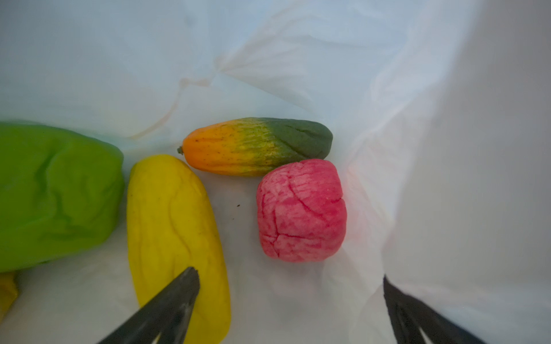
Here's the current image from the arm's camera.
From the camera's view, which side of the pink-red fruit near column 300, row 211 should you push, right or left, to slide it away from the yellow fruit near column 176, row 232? left
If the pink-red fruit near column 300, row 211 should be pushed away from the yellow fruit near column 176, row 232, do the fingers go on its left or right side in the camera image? left
